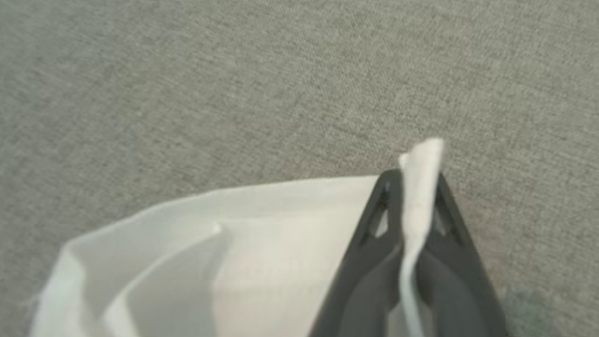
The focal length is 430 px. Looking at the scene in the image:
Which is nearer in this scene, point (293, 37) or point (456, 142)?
point (456, 142)

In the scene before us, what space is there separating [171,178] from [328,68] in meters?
0.058

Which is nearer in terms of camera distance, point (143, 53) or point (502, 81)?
point (502, 81)

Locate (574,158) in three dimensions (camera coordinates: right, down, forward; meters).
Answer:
(0.080, -0.003, 0.113)

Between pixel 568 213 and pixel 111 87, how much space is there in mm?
145

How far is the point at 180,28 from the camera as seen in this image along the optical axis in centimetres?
15.9

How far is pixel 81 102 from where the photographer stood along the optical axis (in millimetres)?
151

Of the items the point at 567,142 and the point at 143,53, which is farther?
the point at 143,53

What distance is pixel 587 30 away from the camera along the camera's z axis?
13.1 centimetres

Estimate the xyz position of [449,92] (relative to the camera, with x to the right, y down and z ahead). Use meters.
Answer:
(0.047, -0.024, 0.130)

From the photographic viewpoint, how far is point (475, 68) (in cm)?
13.2

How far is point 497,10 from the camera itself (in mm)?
142

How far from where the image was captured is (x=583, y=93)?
12.1 cm

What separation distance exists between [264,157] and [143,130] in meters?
0.039

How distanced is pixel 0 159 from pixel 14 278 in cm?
3.9

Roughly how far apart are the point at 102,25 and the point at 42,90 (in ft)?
0.099

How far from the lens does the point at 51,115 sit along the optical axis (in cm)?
15.1

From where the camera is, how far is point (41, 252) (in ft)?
0.430

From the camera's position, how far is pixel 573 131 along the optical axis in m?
0.117

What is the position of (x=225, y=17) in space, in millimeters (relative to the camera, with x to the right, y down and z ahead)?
(-26, -54, 159)

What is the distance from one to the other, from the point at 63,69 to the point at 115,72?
1.8 centimetres
